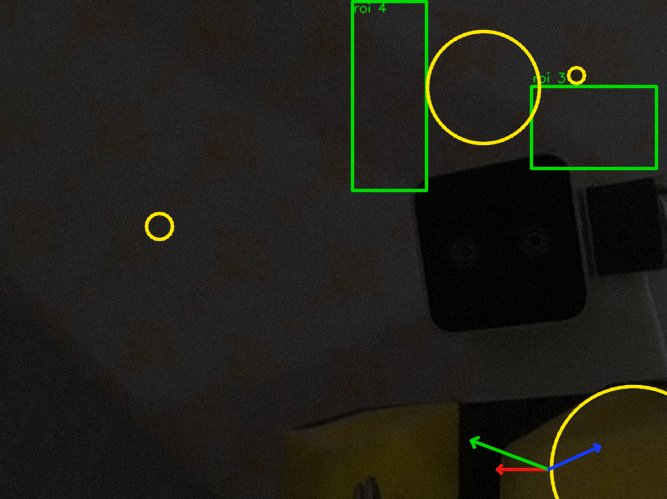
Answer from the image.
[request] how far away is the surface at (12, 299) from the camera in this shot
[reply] 70.4 centimetres
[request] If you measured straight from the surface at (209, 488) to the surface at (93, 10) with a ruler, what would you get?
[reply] 42.9 centimetres
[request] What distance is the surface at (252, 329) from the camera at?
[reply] 66.8 centimetres
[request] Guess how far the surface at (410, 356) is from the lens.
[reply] 64.7 centimetres
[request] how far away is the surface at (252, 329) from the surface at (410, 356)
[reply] 13.7 centimetres
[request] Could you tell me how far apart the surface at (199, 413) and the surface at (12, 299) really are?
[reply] 19.7 centimetres
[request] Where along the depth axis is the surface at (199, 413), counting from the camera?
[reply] 70.1 centimetres
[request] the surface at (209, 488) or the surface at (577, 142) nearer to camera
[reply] The surface at (577, 142)
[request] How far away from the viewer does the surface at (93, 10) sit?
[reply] 61.5 centimetres
